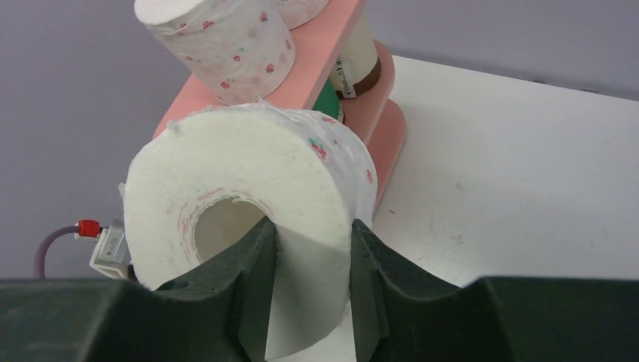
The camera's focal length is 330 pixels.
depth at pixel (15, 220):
51.1 centimetres
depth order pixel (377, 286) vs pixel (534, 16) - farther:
pixel (534, 16)
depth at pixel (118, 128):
59.0 centimetres
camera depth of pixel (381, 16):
70.2 centimetres
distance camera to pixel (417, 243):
58.0 centimetres
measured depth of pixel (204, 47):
27.8 centimetres
